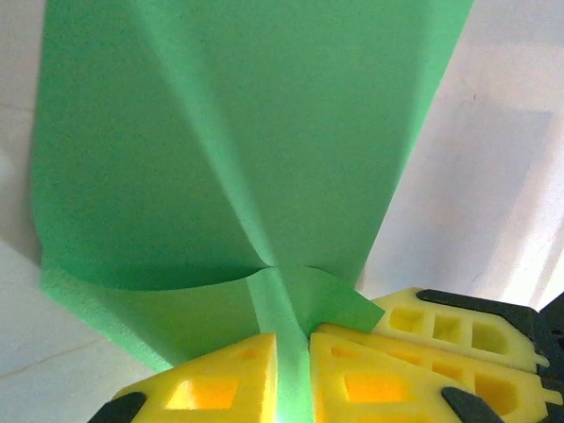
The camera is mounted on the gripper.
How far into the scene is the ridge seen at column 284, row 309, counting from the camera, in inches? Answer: 4.2 inches, roughly.
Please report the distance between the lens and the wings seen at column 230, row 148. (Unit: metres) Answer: Its depth is about 0.081 metres.
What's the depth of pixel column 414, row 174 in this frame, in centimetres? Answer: Maybe 13.5 centimetres.
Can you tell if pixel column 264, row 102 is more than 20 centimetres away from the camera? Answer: No.
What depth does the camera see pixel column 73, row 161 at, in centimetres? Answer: Looks like 6.2 centimetres.
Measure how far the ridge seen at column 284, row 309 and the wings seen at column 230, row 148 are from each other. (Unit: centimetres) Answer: Somewhere around 5.1 centimetres.
